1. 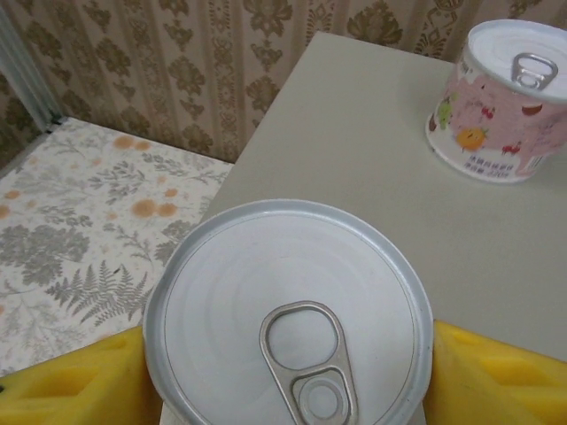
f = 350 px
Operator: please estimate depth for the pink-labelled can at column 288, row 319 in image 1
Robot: 9.0 cm.
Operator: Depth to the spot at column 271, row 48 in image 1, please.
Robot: 49.1 cm.
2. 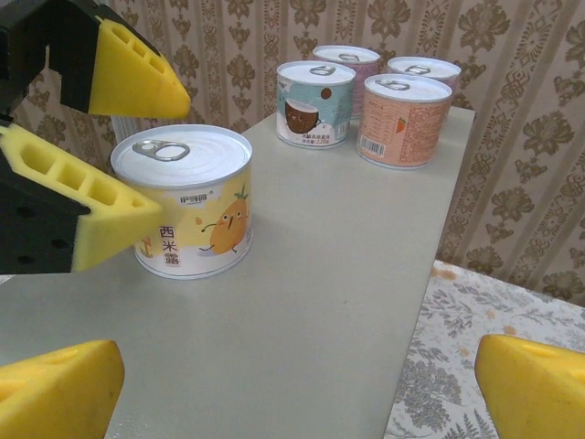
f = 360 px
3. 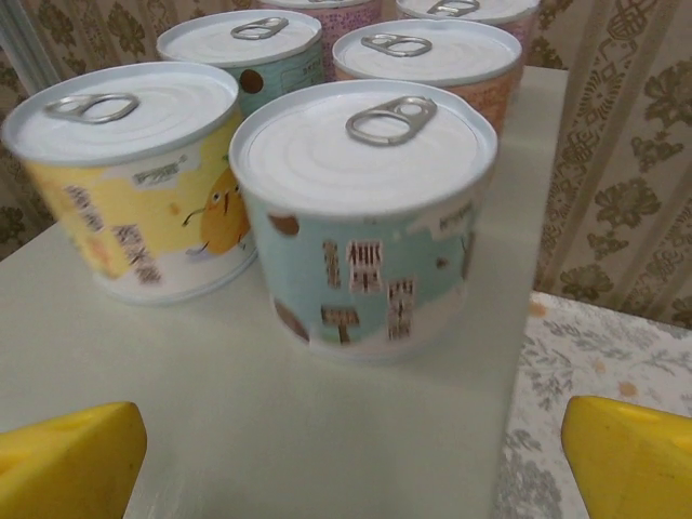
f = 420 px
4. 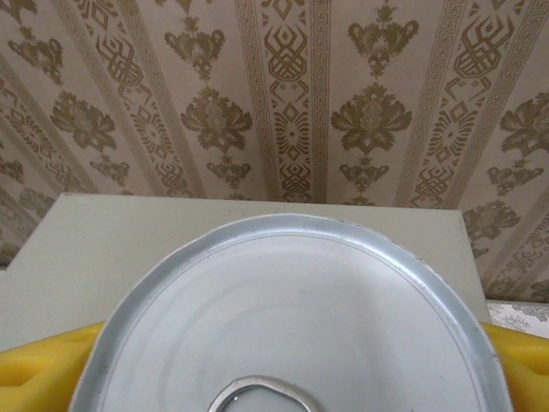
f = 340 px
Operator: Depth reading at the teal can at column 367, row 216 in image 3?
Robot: 9.5 cm.
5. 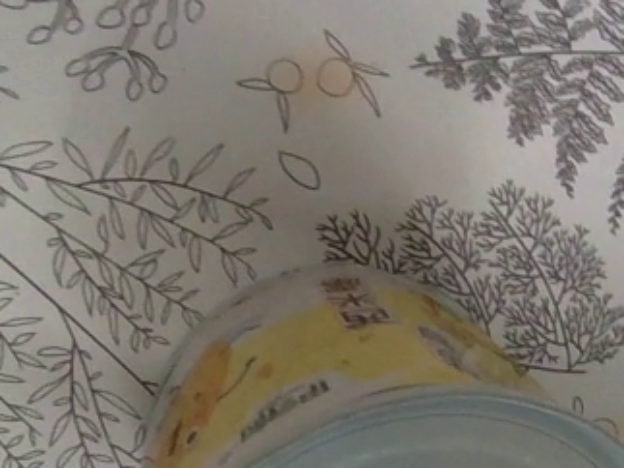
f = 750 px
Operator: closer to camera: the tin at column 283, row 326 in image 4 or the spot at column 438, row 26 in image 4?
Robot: The tin at column 283, row 326 in image 4.
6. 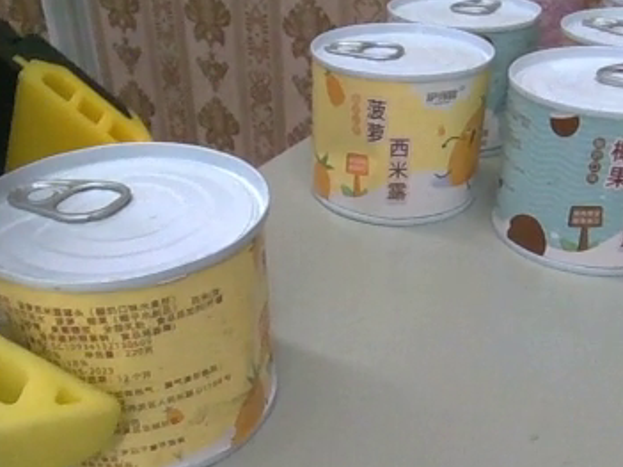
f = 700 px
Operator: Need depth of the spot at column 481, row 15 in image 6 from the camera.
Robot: 34.2 cm.
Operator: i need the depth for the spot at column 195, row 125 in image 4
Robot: 32.3 cm.
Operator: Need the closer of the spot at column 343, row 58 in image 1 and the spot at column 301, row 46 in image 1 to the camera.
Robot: The spot at column 343, row 58 in image 1.
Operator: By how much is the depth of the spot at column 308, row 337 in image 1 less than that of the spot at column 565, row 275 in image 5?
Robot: 6.3 cm.
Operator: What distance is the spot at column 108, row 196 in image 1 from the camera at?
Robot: 61.8 cm.
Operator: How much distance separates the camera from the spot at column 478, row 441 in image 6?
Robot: 18.3 cm.
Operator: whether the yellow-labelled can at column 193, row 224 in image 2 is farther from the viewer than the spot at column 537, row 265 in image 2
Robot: No.
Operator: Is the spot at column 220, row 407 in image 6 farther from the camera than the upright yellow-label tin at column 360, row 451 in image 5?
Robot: Yes.
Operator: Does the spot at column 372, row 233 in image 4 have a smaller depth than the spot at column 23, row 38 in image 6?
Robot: Yes.
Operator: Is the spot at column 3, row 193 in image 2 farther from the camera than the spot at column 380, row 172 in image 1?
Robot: No.
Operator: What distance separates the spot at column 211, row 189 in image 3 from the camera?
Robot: 14.1 cm.
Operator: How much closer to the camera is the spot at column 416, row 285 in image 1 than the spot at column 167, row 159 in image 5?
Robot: 3.8 cm.
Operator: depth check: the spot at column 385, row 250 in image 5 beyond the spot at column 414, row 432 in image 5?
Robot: Yes.
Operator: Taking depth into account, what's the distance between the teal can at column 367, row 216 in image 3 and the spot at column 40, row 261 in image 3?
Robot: 15.9 cm.
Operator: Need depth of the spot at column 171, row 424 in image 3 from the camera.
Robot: 12.4 cm.
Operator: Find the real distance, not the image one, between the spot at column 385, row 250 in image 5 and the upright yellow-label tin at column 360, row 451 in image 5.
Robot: 6.3 cm.
